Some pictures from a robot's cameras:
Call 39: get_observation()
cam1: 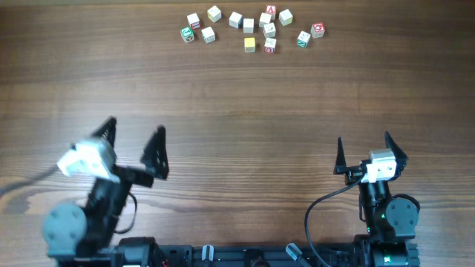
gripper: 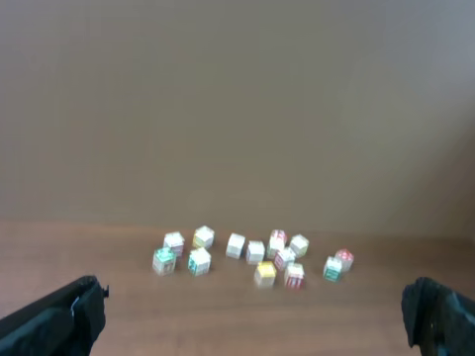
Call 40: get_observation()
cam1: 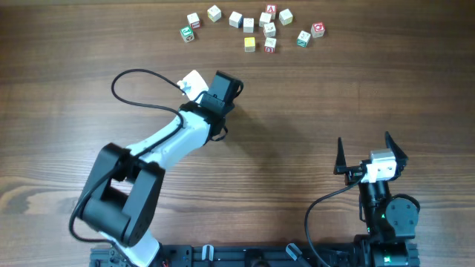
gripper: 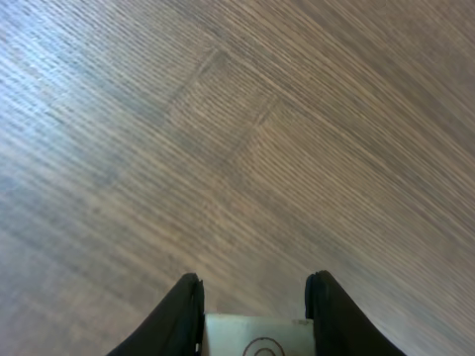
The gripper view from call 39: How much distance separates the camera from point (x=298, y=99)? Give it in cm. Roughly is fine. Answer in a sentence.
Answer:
Its depth is about 64 cm.
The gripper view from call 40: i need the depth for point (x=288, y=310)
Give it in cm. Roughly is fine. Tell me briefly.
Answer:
Depth: 15 cm.
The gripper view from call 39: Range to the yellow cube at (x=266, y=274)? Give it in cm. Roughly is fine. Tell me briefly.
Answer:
Close to 59 cm.
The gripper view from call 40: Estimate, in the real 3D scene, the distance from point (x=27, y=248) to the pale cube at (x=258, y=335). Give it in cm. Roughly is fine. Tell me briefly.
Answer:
About 10 cm.
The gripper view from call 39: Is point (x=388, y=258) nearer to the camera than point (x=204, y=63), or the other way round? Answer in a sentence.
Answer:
That's point (x=204, y=63).
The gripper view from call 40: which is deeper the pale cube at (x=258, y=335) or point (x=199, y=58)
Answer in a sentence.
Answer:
Point (x=199, y=58) is the more distant one.
